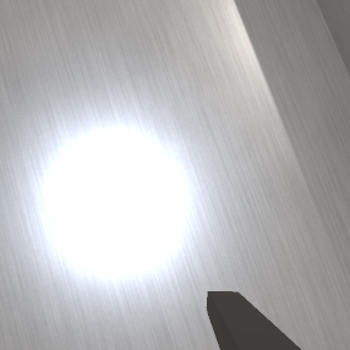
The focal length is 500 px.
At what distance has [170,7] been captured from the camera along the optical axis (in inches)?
6.25

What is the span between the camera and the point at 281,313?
0.472ft

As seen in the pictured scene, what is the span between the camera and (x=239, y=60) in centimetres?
15.7

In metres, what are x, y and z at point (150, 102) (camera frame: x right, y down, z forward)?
(-0.008, -0.022, 0.153)

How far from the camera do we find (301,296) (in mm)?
145

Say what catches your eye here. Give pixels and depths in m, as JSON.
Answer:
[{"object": "tray", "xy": [105, 153], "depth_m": 0.149}]

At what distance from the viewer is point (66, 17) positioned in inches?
6.14

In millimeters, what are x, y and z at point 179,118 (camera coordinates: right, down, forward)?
(1, -17, 152)

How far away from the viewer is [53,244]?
14.3 centimetres

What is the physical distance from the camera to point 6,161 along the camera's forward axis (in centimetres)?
14.7

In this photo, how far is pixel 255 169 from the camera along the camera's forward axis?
15.1cm
